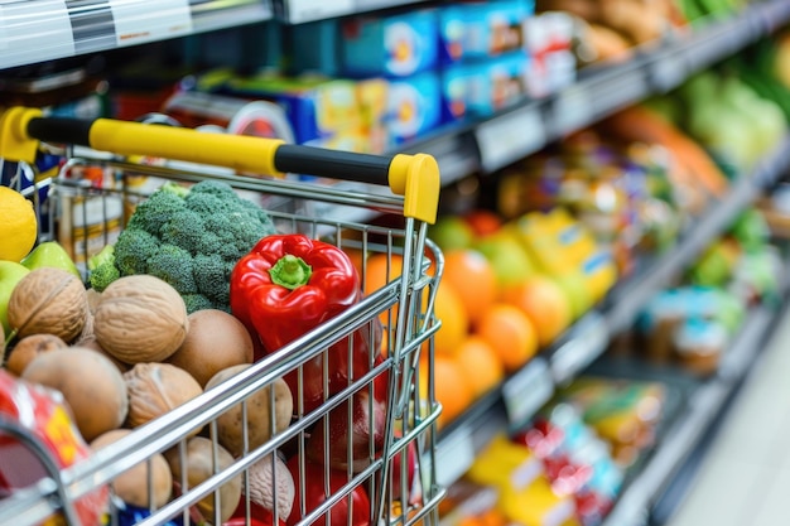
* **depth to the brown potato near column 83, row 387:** 80.7 cm.
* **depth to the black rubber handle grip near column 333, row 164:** 97.9 cm.
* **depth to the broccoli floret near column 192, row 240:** 97.8 cm.
